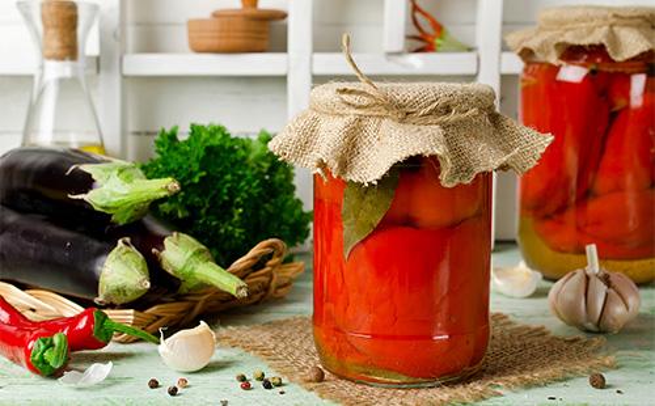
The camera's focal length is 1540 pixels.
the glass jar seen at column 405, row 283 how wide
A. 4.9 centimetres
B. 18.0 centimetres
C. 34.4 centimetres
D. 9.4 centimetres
D
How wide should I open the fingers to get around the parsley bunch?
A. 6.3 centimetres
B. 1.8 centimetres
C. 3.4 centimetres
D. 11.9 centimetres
D
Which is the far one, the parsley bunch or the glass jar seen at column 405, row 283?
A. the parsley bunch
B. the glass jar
A
